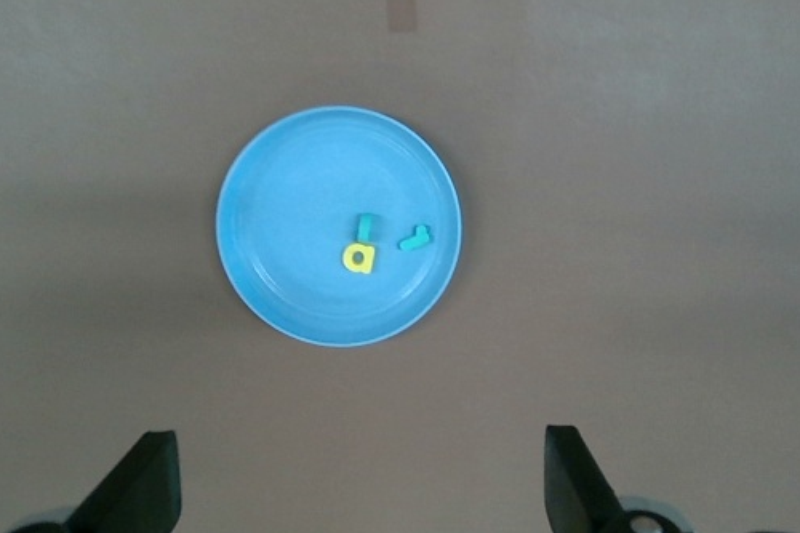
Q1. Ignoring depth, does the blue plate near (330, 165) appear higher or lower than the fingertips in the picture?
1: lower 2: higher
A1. 2: higher

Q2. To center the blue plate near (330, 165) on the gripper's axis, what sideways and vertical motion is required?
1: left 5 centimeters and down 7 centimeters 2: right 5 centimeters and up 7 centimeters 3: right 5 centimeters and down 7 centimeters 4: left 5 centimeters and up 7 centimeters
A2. 4: left 5 centimeters and up 7 centimeters

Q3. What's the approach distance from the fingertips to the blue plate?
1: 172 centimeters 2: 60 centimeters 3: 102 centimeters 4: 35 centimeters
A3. 4: 35 centimeters

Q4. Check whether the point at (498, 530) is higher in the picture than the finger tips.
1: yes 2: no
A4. 2: no

